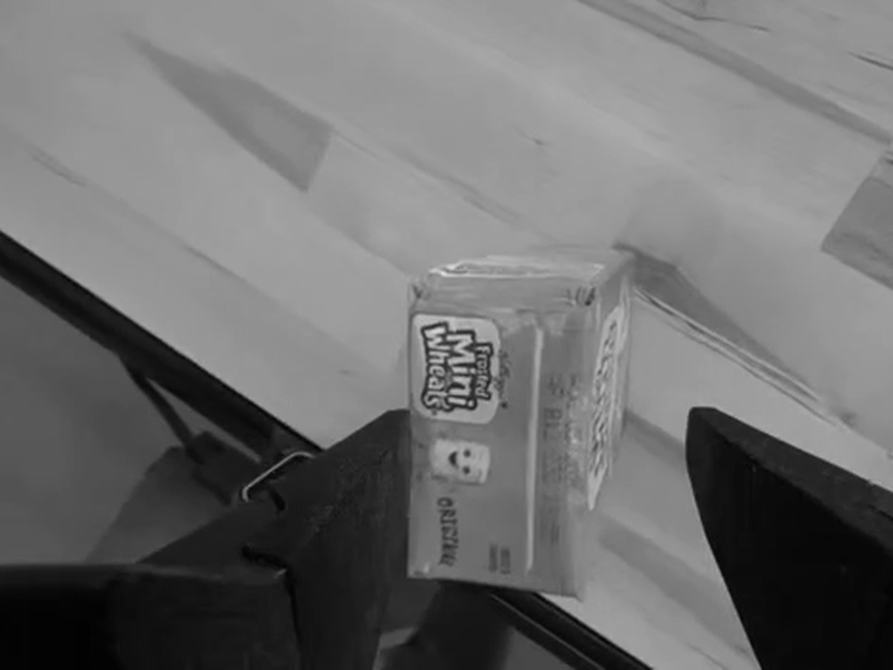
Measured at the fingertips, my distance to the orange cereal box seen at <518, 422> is 0.9 inches.
